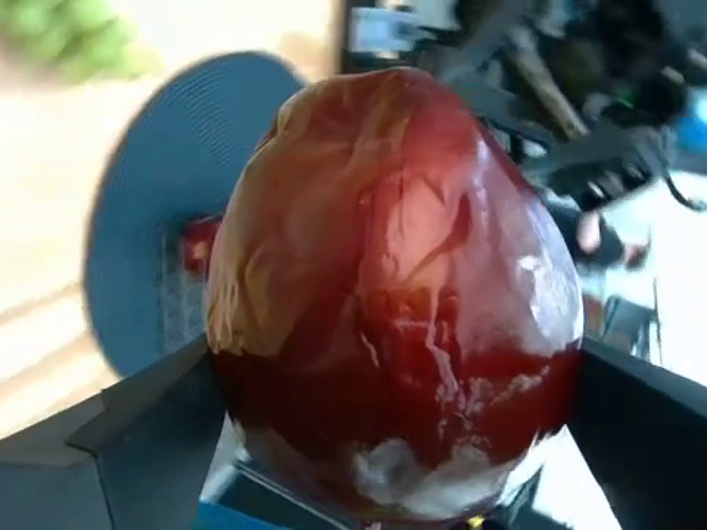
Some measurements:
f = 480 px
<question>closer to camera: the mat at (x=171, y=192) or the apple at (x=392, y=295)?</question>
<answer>The apple sits closer.</answer>
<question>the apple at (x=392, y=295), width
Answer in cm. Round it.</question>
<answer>Around 7 cm across.</answer>
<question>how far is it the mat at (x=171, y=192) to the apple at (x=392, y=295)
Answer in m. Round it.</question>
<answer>My estimate is 0.39 m.</answer>
